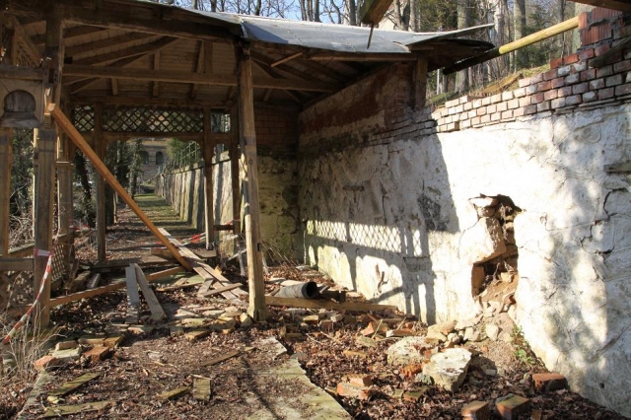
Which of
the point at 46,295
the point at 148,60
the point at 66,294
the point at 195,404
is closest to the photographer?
the point at 195,404

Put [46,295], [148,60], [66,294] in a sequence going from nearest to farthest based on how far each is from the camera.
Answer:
[46,295]
[66,294]
[148,60]

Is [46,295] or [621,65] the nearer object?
[621,65]

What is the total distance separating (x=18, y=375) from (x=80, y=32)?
4.23 m

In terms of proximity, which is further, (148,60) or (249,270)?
(148,60)

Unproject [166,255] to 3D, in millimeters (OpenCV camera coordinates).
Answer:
(-2708, 831, 8867)

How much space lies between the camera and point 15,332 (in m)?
4.43

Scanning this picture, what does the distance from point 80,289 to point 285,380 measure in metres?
4.42

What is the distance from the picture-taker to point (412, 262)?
6.48 metres

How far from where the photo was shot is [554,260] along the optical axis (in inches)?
170

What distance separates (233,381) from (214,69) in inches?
233

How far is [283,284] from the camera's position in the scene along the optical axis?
791cm

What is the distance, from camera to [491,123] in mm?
4992

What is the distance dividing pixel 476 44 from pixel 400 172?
1.86 metres

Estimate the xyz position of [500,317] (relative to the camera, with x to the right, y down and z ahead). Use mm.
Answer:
(1894, 1106, 5012)

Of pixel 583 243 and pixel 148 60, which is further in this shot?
pixel 148 60

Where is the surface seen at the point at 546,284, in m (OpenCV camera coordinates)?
(2.09, 0.67, 4.42)

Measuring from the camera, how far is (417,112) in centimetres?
623

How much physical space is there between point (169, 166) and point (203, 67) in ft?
82.4

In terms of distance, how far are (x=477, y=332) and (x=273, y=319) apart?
2.29 m

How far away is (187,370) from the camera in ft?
14.0

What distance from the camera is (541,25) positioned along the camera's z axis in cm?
1834

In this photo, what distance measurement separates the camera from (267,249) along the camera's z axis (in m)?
10.3
